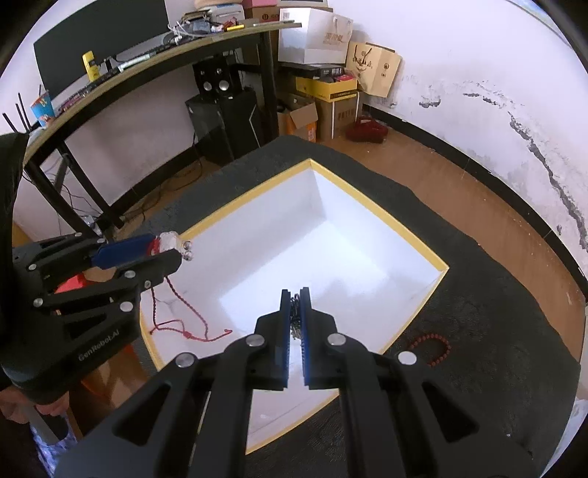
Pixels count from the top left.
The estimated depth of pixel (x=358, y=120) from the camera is 1.272 m.
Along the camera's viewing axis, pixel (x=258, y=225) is 0.338 m out.
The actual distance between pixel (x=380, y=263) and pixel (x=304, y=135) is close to 1.015 m.
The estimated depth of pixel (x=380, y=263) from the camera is 0.315 m.
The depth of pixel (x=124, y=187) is 0.997 m.
